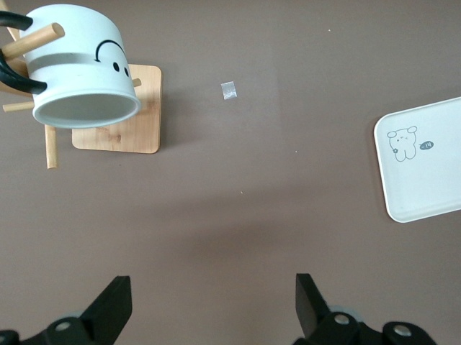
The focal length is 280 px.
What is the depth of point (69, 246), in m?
0.553
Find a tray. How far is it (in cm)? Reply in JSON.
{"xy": [418, 139], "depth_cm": 54.3}
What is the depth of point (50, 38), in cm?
19.6
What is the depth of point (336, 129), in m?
0.537
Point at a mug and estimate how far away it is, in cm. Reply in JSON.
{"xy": [81, 84], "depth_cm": 23.4}
